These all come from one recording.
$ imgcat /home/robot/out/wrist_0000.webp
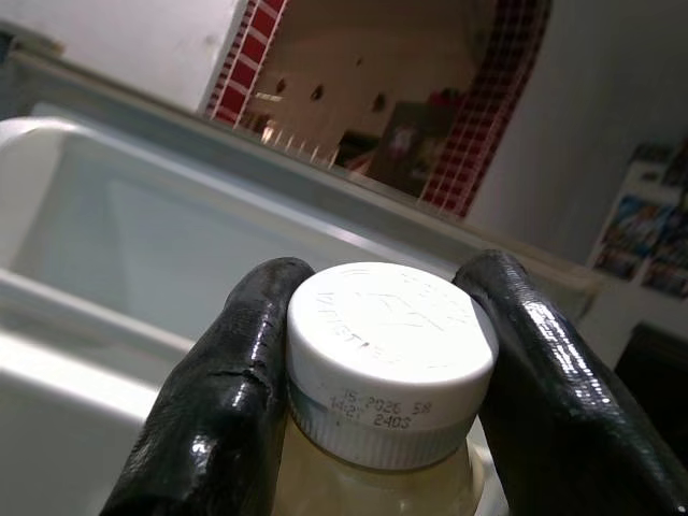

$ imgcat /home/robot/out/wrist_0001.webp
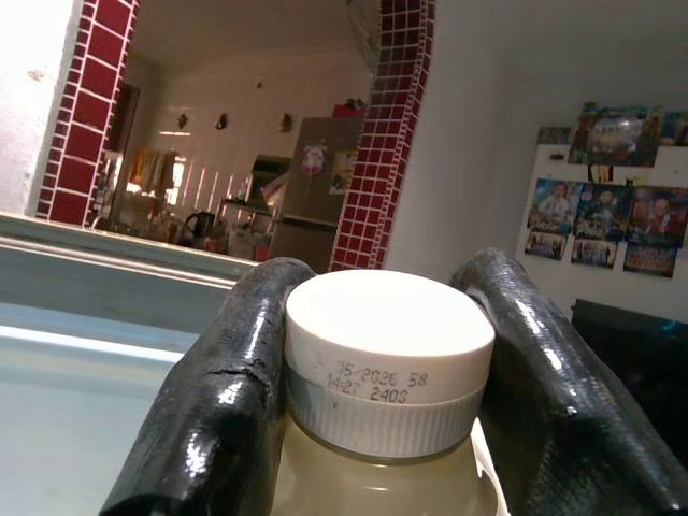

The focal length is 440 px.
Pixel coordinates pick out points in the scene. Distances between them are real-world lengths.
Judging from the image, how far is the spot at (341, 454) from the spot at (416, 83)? 1491 millimeters
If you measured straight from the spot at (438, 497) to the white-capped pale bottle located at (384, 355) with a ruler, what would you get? 27 millimeters
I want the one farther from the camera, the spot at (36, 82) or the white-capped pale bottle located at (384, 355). the spot at (36, 82)
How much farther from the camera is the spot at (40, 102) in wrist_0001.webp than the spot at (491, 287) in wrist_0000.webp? 563 millimeters
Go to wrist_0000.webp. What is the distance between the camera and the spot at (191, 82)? 817 millimeters
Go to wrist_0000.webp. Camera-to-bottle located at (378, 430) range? 64 millimeters
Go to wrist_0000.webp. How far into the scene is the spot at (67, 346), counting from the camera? 238 millimeters
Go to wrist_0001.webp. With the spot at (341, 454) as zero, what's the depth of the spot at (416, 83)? 1348 millimeters
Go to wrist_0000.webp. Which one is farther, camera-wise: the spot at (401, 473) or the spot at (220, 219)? the spot at (220, 219)
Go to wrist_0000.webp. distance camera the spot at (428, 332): 71 millimeters
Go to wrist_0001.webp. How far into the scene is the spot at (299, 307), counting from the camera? 73 millimeters
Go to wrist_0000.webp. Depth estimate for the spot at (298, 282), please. 86 millimeters
